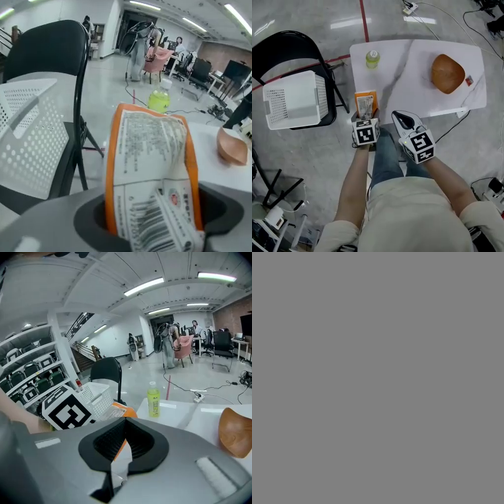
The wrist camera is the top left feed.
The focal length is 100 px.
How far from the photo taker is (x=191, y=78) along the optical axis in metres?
1.766

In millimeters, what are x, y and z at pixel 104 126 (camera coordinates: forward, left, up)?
(1019, 213, 1)

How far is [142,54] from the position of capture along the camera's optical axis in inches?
64.29

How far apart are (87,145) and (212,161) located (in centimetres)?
90.5

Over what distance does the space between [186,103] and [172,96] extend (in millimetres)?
342

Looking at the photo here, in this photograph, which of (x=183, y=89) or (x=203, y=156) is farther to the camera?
(x=183, y=89)

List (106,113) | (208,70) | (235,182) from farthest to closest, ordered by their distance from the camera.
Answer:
(208,70), (106,113), (235,182)

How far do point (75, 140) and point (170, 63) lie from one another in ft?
12.924

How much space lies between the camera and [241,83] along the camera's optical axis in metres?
1.556

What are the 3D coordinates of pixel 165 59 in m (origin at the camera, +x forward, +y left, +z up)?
(1.906, -0.803, 1.591)

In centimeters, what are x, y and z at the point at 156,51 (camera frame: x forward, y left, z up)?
(210.2, -63.8, 193.7)

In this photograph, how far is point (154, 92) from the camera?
0.252 meters

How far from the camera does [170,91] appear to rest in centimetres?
199.2

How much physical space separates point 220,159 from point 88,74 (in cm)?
257.9

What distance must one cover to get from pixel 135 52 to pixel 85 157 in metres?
1.975

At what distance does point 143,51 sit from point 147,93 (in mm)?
830

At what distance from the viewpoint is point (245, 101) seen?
0.741 meters

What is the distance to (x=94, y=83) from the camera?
1.756m

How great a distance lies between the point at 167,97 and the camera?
0.242 m

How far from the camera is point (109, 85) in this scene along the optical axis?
174.7cm

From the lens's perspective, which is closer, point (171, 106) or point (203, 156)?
point (203, 156)

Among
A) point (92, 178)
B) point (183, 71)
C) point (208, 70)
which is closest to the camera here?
point (92, 178)
